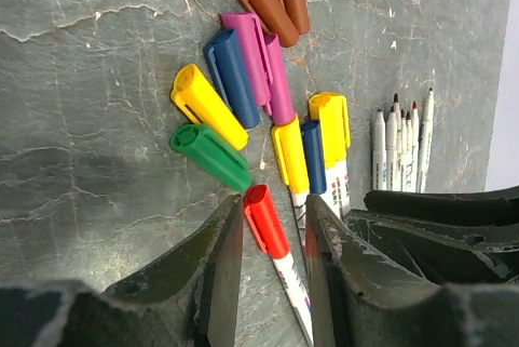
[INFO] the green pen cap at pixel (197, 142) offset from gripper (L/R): Left by 3cm.
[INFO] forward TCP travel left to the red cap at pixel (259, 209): 2cm.
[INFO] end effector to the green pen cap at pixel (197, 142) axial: 2cm.
